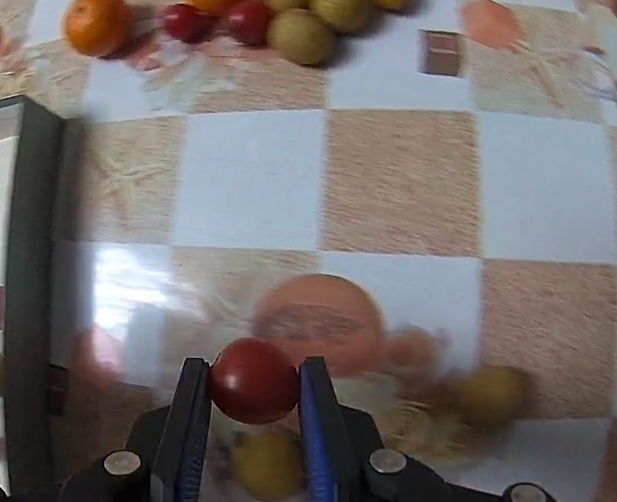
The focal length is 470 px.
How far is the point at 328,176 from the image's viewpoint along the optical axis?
19.7 cm

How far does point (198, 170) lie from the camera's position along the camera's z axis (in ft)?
0.677

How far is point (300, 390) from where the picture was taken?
0.358ft

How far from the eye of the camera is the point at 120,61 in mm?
226

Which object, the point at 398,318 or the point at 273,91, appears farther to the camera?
the point at 273,91

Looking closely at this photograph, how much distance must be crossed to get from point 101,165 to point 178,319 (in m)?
0.089

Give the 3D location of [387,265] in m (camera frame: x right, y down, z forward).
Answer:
(0.032, 0.006, 0.187)

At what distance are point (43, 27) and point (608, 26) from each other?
1.085ft

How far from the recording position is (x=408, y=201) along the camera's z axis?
0.621 ft

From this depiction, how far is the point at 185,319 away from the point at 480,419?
0.127m

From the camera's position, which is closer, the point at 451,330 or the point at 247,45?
the point at 451,330

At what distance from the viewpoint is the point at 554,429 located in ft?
0.539

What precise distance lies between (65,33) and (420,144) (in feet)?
0.616

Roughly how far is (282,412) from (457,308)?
97 mm

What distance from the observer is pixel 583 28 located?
189 mm

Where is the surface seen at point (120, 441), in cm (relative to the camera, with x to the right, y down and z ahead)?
(-8.4, 8.8, 19.0)

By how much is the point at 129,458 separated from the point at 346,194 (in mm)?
143

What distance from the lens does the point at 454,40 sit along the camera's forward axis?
0.650 feet

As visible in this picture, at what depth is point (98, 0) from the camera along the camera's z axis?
0.658 feet

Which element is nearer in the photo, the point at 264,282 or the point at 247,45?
the point at 264,282

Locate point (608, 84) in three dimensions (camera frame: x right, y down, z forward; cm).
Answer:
(14.6, -7.8, 18.3)
